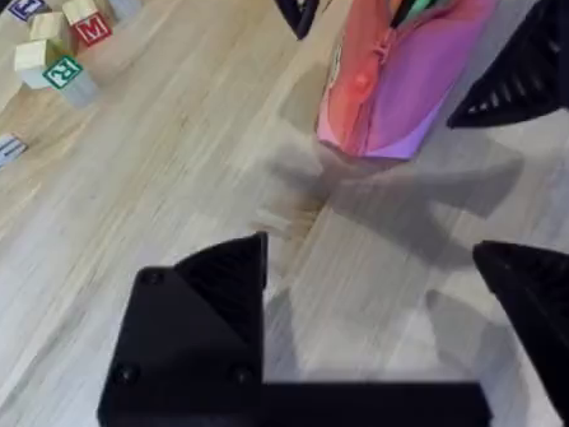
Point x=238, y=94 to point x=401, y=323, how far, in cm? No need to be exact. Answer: Estimated: 23 centimeters.
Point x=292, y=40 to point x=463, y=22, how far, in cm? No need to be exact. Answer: Estimated: 15 centimeters.
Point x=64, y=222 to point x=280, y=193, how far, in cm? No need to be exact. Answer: Estimated: 18 centimeters.
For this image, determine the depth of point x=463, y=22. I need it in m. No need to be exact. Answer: Somewhere near 0.33 meters.
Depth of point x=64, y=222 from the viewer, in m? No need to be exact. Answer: I'd estimate 0.38 meters.
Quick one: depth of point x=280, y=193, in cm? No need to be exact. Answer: Somewhere near 37 centimeters.
